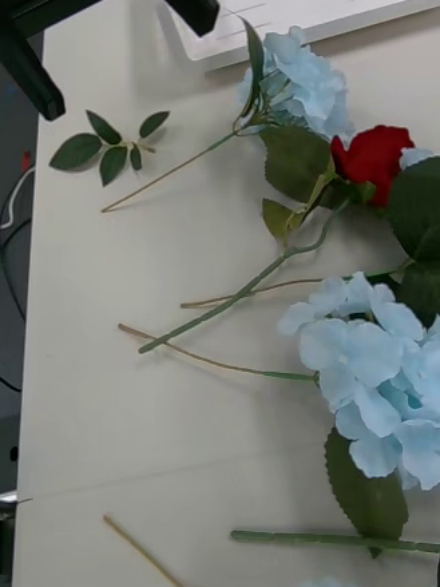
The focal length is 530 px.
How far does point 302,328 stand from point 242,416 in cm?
11.0

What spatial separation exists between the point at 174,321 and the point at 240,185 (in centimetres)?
17.0

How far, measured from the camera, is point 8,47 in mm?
237

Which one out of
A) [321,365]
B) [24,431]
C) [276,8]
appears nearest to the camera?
[321,365]

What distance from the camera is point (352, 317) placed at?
1.193 ft

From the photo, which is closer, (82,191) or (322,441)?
(322,441)

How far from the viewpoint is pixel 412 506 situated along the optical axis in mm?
390

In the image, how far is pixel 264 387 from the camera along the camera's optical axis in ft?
1.49

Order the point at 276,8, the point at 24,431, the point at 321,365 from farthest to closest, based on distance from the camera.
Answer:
the point at 276,8
the point at 24,431
the point at 321,365

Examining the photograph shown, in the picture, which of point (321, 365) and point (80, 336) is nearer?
point (321, 365)

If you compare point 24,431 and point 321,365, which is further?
point 24,431

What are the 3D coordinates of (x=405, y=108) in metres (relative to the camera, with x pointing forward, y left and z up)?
(0.568, -0.202, 0.201)

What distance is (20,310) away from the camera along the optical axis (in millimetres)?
1463

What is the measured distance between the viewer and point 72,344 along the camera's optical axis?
0.52m

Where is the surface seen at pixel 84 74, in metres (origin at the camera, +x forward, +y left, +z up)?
(0.727, 0.193, 0.314)

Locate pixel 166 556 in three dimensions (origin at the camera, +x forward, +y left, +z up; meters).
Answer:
(0.408, 0.041, -0.201)

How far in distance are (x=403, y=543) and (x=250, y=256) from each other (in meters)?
0.27

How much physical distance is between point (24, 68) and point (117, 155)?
39.0cm

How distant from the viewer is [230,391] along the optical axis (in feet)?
1.50

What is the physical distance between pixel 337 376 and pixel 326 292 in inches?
2.51

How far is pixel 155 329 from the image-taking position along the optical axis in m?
0.50

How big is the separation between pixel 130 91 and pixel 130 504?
20.12 inches

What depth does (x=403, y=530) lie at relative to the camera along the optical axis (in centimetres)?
38.4
